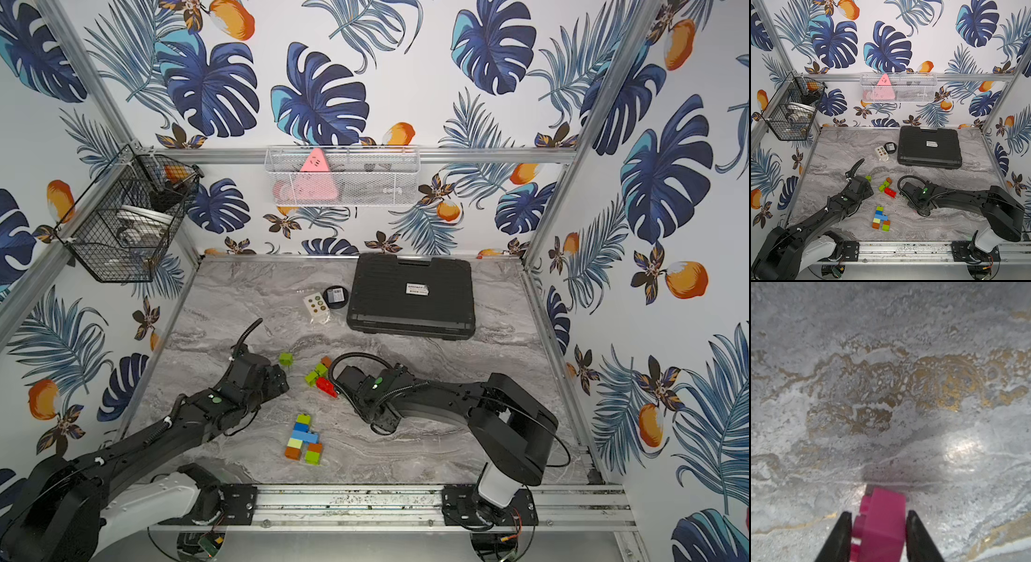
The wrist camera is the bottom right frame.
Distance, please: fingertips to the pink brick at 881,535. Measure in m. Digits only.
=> 0.015
